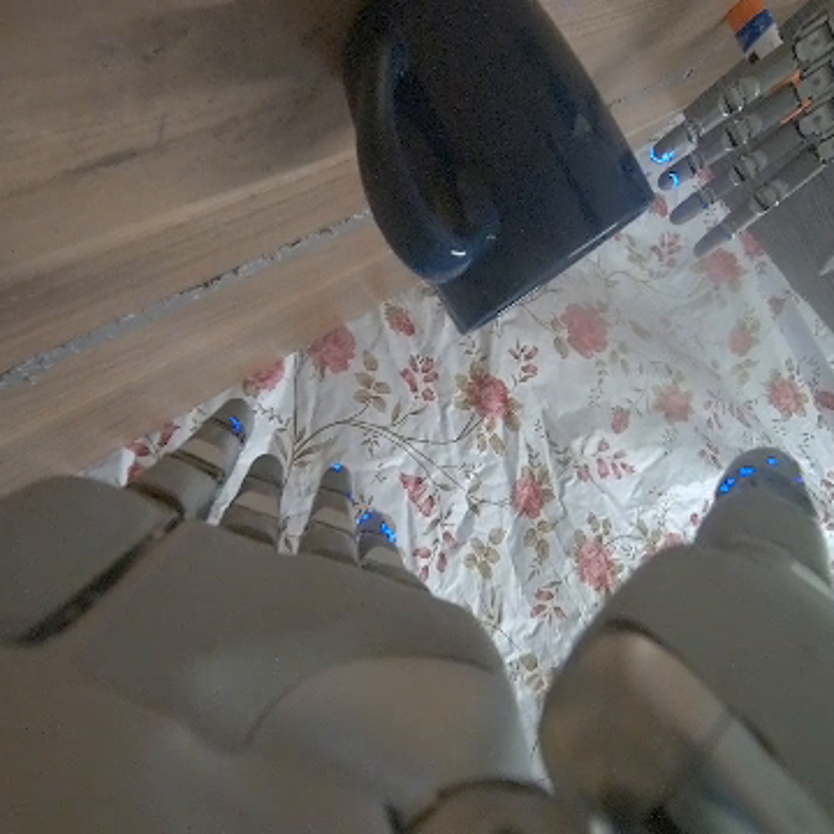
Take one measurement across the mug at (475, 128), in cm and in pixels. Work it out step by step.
Actual size ≈ 7.7 cm
Edges: (367, 200), (578, 60)
Apparent size = √((578 - 367)² + (200 - 60)²) = 253 px
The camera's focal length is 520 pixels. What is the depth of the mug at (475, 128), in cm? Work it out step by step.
Distance from the camera = focal length · actual size / apparent size = 520 · 7.7 / 253 = 15.8 cm
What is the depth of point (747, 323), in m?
0.894
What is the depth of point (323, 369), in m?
0.595
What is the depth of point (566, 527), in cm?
65.4
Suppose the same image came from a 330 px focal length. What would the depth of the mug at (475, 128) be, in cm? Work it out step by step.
Distance from the camera = focal length · actual size / apparent size = 330 · 7.7 / 253 = 10.0 cm
